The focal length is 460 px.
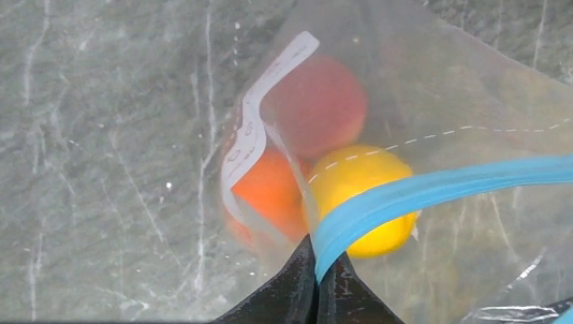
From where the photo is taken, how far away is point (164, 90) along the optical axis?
0.397m

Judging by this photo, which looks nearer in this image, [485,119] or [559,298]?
[485,119]

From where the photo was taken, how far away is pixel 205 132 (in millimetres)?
399

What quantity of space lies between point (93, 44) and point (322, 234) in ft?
1.092

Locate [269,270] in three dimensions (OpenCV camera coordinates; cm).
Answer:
(-1.4, 9.5, 40.5)

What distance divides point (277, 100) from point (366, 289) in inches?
11.83

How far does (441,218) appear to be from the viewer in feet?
1.331

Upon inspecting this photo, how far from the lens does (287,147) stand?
0.373 m

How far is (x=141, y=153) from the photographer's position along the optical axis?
399mm

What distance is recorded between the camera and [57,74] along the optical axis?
1.296 ft

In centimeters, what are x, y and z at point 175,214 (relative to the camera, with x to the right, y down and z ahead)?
(-9.2, 4.4, 40.2)

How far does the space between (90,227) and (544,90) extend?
409mm

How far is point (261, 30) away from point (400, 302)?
0.267 meters

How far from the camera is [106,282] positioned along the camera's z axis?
0.404m

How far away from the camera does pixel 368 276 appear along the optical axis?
40.7 centimetres
